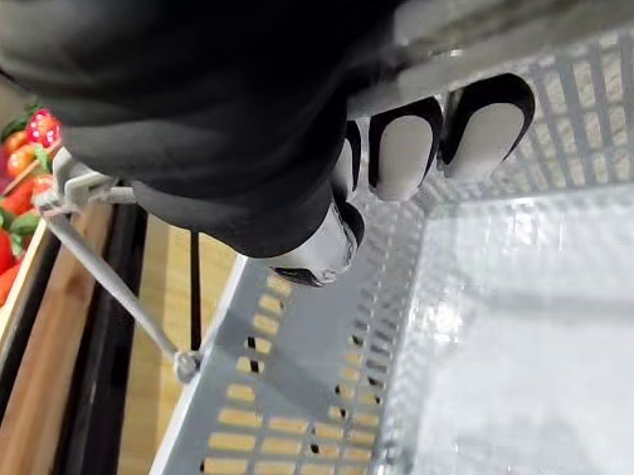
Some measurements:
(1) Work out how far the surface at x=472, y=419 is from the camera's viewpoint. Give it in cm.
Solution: Roughly 28.1 centimetres from the viewpoint.
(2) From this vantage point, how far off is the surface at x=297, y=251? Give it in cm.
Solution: It's 9.3 centimetres away.
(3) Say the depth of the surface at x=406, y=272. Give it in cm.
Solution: Looks like 34.8 centimetres.
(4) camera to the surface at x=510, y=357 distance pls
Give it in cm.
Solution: It's about 28.5 centimetres away.
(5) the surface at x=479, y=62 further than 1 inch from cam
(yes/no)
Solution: Yes
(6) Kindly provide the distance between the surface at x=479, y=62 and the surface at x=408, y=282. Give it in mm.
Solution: It comes to 300 millimetres.
